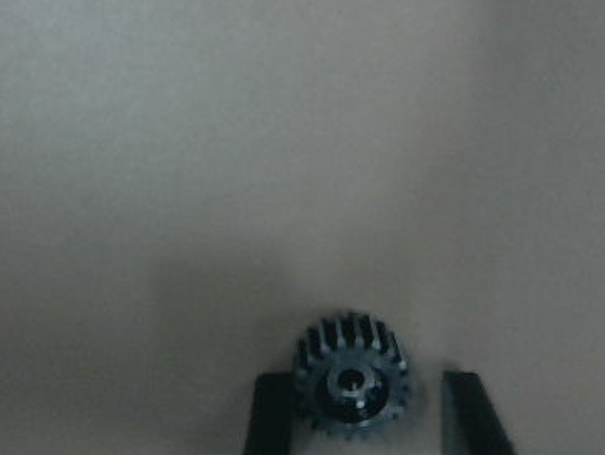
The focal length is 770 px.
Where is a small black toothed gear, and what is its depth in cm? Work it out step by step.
Pixel: (350, 368)
Opposite edges: (341, 315), (362, 435)
Apparent size = √((362 - 341)² + (435 - 315)²) = 122 px
Real size ≈ 2.3 cm
Depth = focal length × real size / apparent size = 770 × 2.3 / 122 = 14.5 cm
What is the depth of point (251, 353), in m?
0.15
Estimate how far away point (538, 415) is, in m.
0.16
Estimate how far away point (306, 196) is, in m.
0.14
